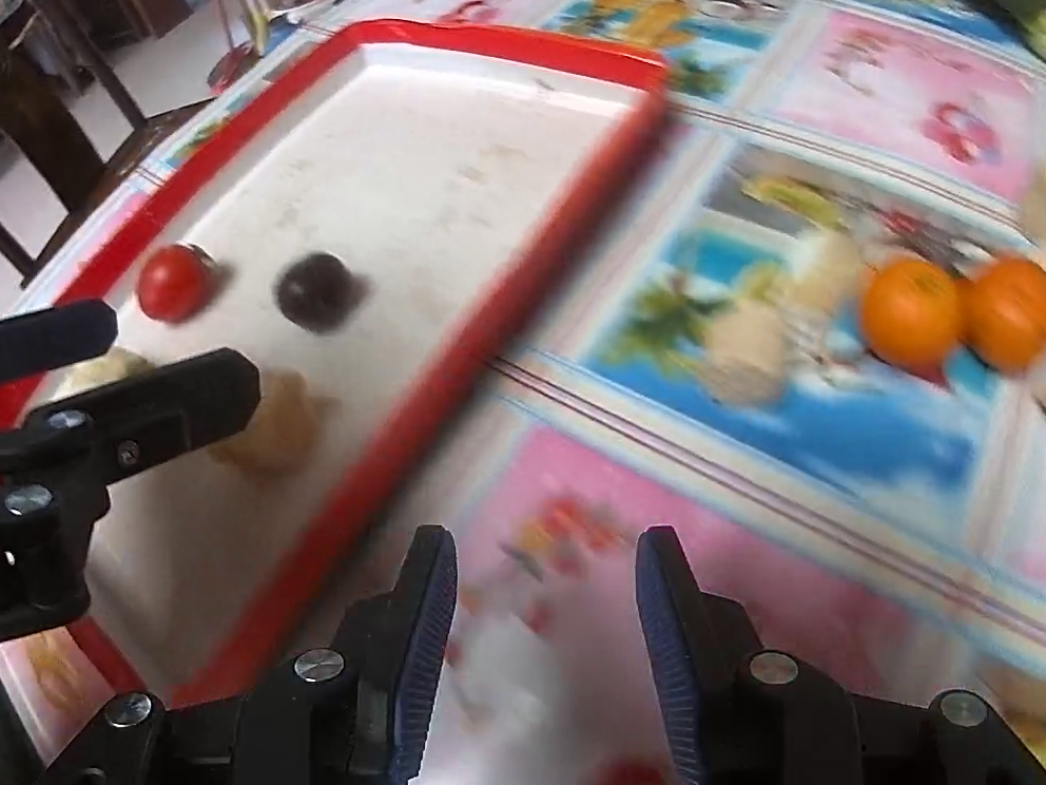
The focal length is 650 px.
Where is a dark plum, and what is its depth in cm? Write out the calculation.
Pixel: (314, 291)
Edges: (293, 323), (343, 261)
Size in pixels = sqrt((343 - 293)^2 + (323 - 261)^2) = 80 px
Physical size ≈ 2.8 cm
Depth = focal length * physical size / size in pixels = 650 * 2.8 / 80 = 22.7 cm
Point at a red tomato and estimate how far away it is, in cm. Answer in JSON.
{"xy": [172, 281], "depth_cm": 23.0}
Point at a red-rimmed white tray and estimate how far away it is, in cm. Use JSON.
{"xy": [502, 294], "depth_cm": 18.6}
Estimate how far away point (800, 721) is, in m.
0.064
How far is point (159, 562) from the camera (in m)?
0.185
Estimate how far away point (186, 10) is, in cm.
287.1
